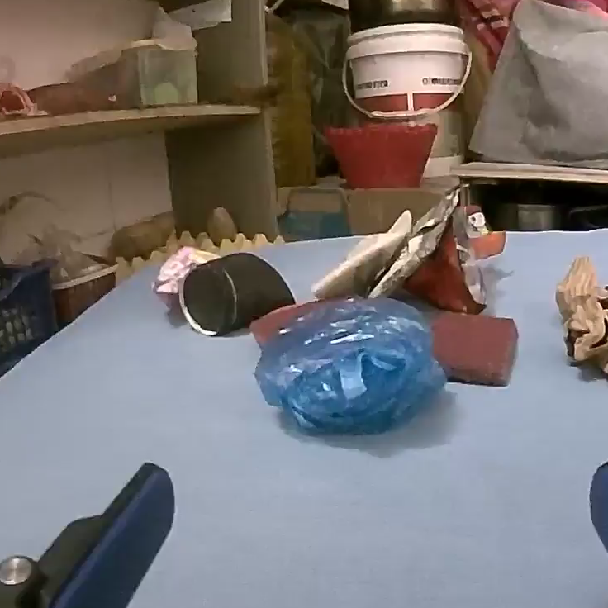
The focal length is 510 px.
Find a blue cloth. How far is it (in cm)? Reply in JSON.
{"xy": [377, 558], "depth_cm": 17.2}
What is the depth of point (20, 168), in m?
0.663
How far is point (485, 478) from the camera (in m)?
0.211
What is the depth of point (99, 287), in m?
0.620
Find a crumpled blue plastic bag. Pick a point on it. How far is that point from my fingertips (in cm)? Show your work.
Where the fingertips would meet: pixel (378, 447), depth ≈ 13.1 cm
Crumpled blue plastic bag: pixel (349, 372), depth ≈ 21.6 cm
Forward = object depth - fingertip depth = 21.6 - 13.1 = 8.5 cm
Right of the fingertips ≈ -1.3 cm
Down from the fingertips ≈ -1.0 cm
Total distance = √(forward² + right² + down²) = √(8.5² + (-1.3)² + (-1.0)²) = 8.7 cm
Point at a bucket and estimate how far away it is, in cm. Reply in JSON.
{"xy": [406, 70], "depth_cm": 106.2}
